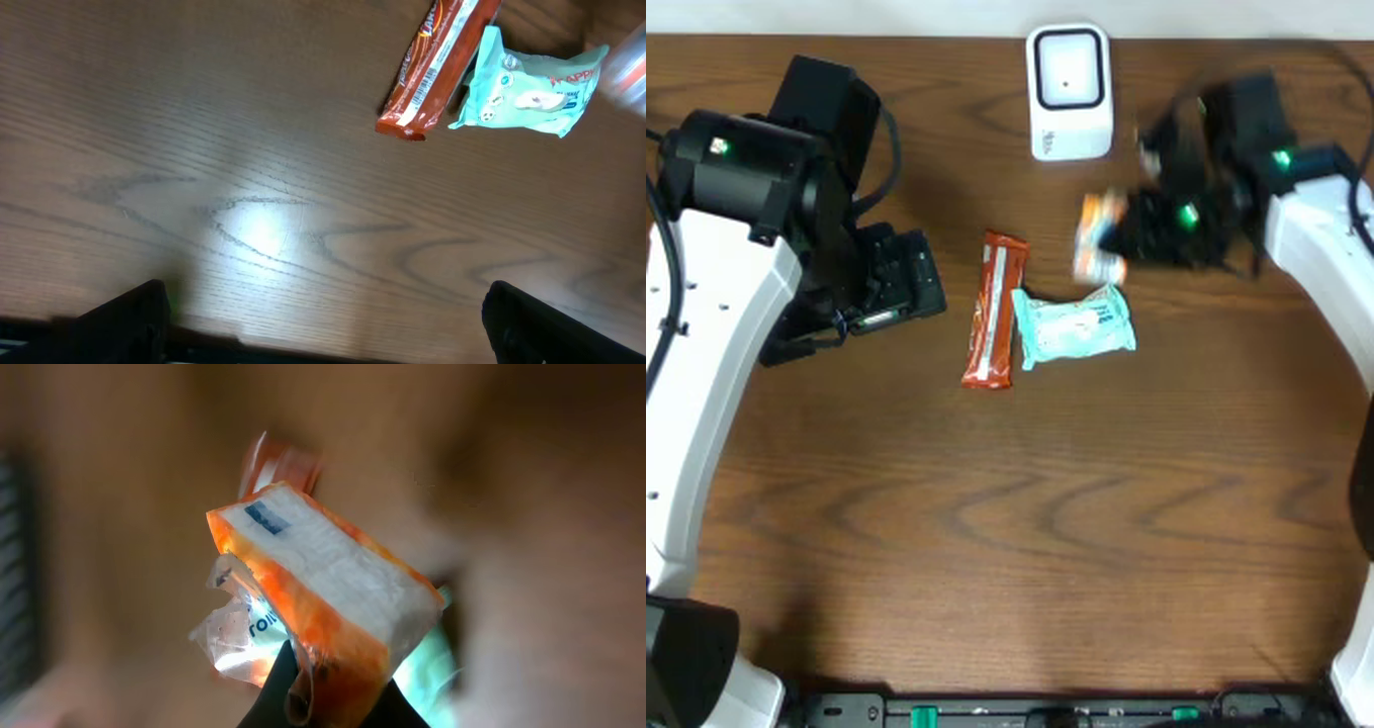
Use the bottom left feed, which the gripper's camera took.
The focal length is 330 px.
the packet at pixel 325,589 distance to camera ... 7.6 centimetres
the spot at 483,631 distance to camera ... 16.2 centimetres
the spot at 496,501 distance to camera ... 15.0 centimetres
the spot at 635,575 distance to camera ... 12.9 centimetres
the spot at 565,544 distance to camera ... 13.9 centimetres
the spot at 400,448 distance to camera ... 17.1 centimetres
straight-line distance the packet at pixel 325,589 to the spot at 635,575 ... 13.4 centimetres
